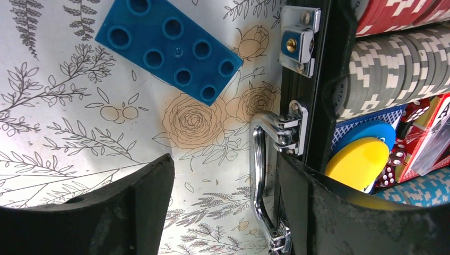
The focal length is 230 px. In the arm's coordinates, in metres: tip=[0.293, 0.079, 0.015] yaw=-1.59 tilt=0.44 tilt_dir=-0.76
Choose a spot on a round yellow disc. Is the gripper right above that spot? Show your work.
Round yellow disc: at (357, 164)
Where the gripper would land: (220, 146)
Gap right in the image ≈ 0.080 m
Gap up in the image ≈ -0.003 m
Image right, in the arm's axes = (cos(yaw), sin(yaw)) = (cos(-1.59), sin(-1.59)) = (-0.019, -1.000)
Image up, in the arm's axes = (-sin(yaw), cos(yaw)) = (1.000, -0.019)
Move = gap right × image right + gap up × image up = 0.080 × (-0.019, -1.000) + (-0.003) × (1.000, -0.019) = (-0.005, -0.080) m
Goal = tip + move = (0.293, 0.079) + (-0.005, -0.080) = (0.288, -0.001) m
Length of the move = √((-0.005)² + (-0.080)²) = 0.080 m
Lined up (within 0.02 m)? 0.080 ≥ 0.02, so no
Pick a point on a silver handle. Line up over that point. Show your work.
Silver handle: at (261, 176)
Where the gripper would land: (220, 146)
Gap right in the image ≈ 0.029 m
Gap up in the image ≈ -0.028 m
Image right, in the arm's axes = (cos(yaw), sin(yaw)) = (cos(-1.59), sin(-1.59)) = (-0.019, -1.000)
Image up, in the arm's axes = (-sin(yaw), cos(yaw)) = (1.000, -0.019)
Move = gap right × image right + gap up × image up = 0.029 × (-0.019, -1.000) + (-0.028) × (1.000, -0.019) = (-0.029, -0.028) m
Goal = tip + move = (0.293, 0.079) + (-0.029, -0.028) = (0.264, 0.051) m
Length of the move = √((-0.029)² + (-0.028)²) = 0.040 m
Lined up before the move (within 0.02 m)? 0.040 ≥ 0.02, so no
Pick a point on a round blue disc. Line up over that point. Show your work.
Round blue disc: at (366, 133)
Where the gripper would land: (220, 146)
Gap right in the image ≈ 0.085 m
Gap up in the image ≈ 0.016 m
Image right, in the arm's axes = (cos(yaw), sin(yaw)) = (cos(-1.59), sin(-1.59)) = (-0.019, -1.000)
Image up, in the arm's axes = (-sin(yaw), cos(yaw)) = (1.000, -0.019)
Move = gap right × image right + gap up × image up = 0.085 × (-0.019, -1.000) + 0.016 × (1.000, -0.019) = (0.014, -0.085) m
Goal = tip + move = (0.293, 0.079) + (0.014, -0.085) = (0.307, -0.006) m
Length of the move = √(0.014² + (-0.085)²) = 0.086 m
Lined up before the move (within 0.02 m)? 0.086 ≥ 0.02, so no
